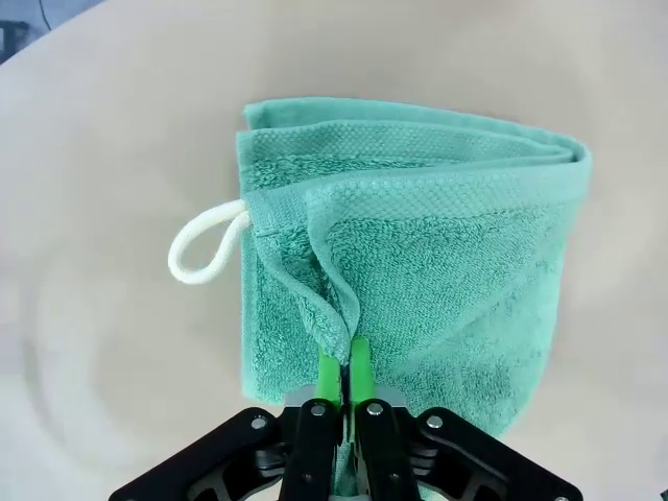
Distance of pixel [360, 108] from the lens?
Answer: Roughly 0.172 m from the viewpoint.
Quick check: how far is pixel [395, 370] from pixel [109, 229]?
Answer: About 0.184 m, straight-line.
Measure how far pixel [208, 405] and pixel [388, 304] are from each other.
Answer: Just about 0.153 m.
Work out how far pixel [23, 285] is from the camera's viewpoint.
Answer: Maybe 0.214 m.
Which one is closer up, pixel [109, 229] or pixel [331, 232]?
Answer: pixel [331, 232]
